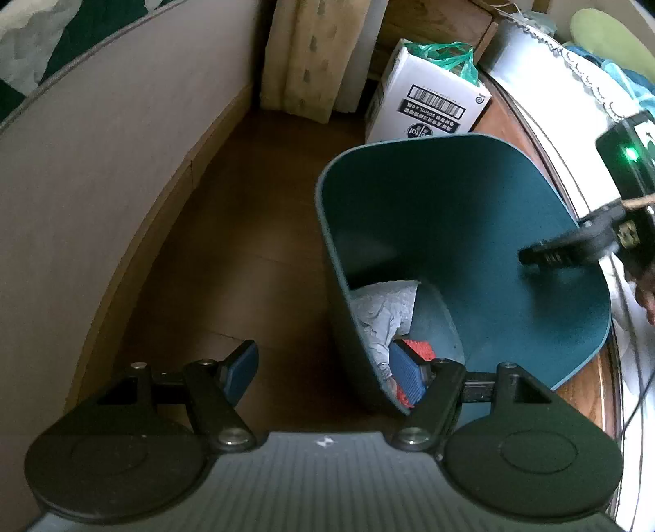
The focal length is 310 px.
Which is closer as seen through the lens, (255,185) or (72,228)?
(72,228)

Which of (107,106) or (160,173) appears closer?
(107,106)

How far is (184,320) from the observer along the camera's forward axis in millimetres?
406

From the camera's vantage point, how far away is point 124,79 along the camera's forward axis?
189 mm

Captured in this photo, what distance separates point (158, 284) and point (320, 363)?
0.901 ft

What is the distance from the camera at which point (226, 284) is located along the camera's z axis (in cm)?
44.8

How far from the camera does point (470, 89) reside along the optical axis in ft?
1.625

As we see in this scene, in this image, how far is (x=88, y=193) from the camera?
8.27 inches

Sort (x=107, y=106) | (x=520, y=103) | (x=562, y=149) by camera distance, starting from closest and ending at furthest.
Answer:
(x=107, y=106), (x=562, y=149), (x=520, y=103)

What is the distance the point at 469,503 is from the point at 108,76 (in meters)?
0.318

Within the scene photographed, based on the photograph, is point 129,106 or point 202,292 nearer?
point 129,106

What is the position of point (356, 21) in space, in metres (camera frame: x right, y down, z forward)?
(0.053, -0.458, 0.410)

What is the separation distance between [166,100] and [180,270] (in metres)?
0.255

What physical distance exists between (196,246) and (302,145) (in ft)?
1.082

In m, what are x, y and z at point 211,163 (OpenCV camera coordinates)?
(-0.226, -0.212, 0.536)

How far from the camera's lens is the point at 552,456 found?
0.135 ft

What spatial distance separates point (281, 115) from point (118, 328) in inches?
22.65

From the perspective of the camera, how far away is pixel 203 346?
39.7cm

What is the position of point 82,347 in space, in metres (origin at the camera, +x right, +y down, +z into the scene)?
(-0.276, 0.085, 0.252)

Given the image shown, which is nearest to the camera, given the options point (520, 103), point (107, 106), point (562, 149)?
point (107, 106)

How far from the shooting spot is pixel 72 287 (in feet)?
0.715

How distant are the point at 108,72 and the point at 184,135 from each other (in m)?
0.245

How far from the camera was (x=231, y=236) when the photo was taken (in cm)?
48.6
